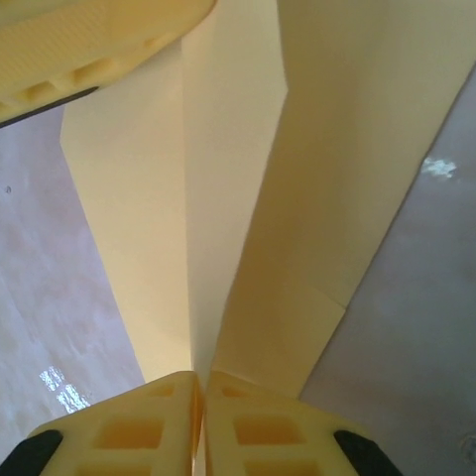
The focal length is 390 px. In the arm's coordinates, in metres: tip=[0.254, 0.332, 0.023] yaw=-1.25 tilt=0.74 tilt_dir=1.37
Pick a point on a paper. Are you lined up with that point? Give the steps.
Paper: pixel (326, 178)
Going straight down, the gripper lands at: (232, 369)
Gap right in the picture ≈ 0.025 m
Gap up in the picture ≈ 0.050 m
Picture right, in the arm's axes = (cos(yaw), sin(yaw)) = (cos(-1.25), sin(-1.25)) = (0.315, -0.949)
Picture up, in the arm's axes = (-sin(yaw), cos(yaw)) = (0.949, 0.315)
Move = gap right × picture right + gap up × picture up = 0.025 × (0.315, -0.949) + 0.050 × (0.949, 0.315) = (0.055, -0.008) m
Goal = tip + move = (0.254, 0.332) + (0.055, -0.008) = (0.309, 0.324) m
Length of the move = √(0.055² + (-0.008)²) = 0.056 m
Lined up (within 0.02 m)? 0.056 ≥ 0.02, so no
